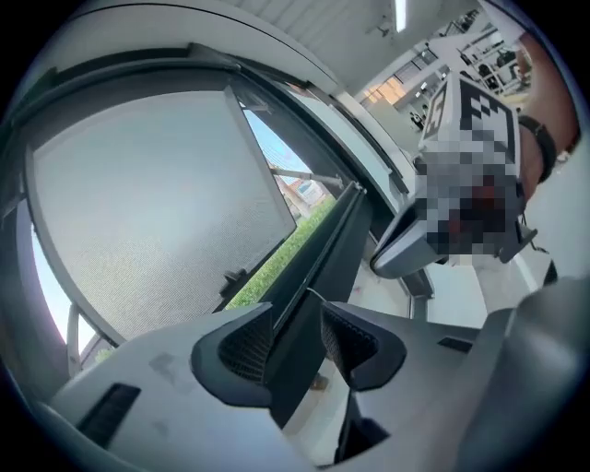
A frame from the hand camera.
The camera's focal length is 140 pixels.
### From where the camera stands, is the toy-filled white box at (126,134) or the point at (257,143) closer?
toy-filled white box not visible

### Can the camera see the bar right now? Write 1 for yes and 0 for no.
1

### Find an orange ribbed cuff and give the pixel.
not found

